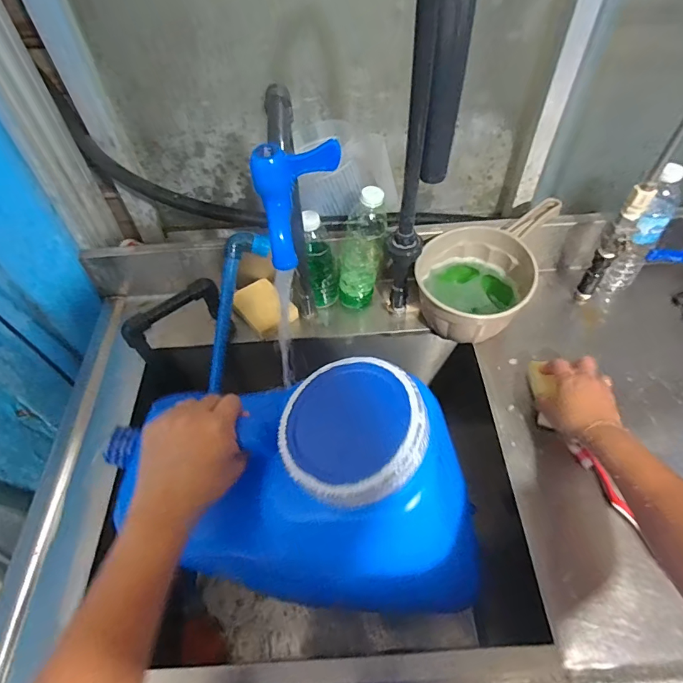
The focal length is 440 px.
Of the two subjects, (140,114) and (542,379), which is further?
(140,114)

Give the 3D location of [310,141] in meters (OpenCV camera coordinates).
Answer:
(-0.050, -0.323, 0.709)

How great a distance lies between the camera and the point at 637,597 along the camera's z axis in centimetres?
48.4

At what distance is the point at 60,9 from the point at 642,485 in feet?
2.889

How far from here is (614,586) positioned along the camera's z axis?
0.496 meters

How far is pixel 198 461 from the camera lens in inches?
13.69

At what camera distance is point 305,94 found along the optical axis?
657 mm

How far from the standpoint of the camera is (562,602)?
488 mm

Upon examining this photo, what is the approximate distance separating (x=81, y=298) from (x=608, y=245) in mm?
895

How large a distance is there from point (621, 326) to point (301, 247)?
20.51 inches

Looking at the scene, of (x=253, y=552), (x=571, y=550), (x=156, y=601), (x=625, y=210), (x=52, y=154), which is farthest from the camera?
(x=52, y=154)

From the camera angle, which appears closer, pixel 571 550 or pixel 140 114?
pixel 571 550

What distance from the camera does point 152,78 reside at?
0.664 meters

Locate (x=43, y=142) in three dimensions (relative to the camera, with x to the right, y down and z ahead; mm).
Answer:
(-448, -300, 661)

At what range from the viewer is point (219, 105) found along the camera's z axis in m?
0.684

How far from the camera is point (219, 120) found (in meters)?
0.695

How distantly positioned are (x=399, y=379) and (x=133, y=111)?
63.7 cm

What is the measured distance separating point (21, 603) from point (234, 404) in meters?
0.394

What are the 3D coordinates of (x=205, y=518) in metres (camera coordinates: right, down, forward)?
(-0.123, 0.160, 0.398)

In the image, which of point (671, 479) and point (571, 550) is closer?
point (671, 479)

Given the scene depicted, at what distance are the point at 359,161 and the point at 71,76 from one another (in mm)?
432

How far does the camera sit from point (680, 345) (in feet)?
2.160

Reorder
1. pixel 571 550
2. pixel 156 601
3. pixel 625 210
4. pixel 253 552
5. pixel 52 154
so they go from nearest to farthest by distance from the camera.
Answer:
pixel 156 601
pixel 253 552
pixel 571 550
pixel 625 210
pixel 52 154
